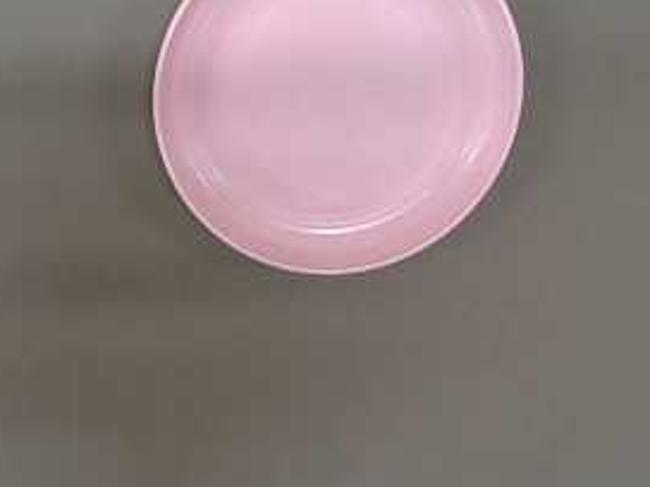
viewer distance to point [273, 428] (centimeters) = 61
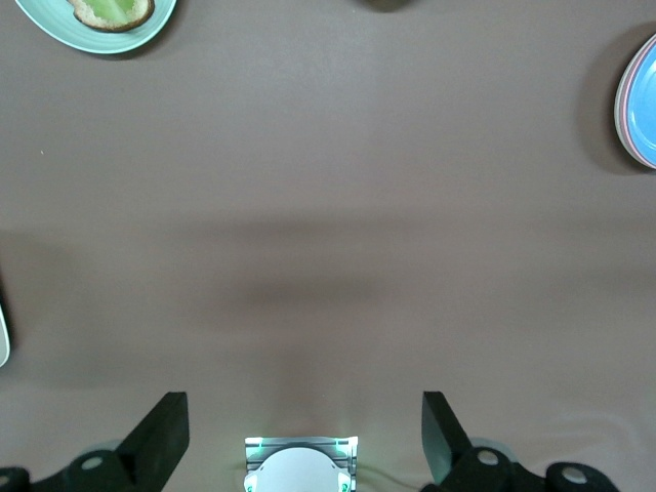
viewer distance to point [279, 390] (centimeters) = 65
